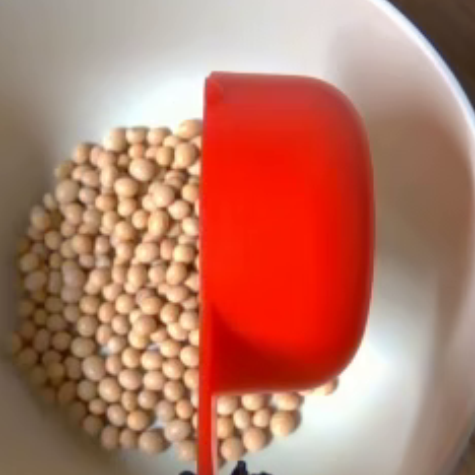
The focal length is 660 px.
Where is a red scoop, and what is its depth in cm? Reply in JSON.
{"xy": [285, 201], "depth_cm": 10.3}
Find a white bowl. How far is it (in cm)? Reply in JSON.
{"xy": [74, 49], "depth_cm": 19.2}
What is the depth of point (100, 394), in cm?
20.9
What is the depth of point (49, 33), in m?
0.185
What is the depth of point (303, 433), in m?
0.196
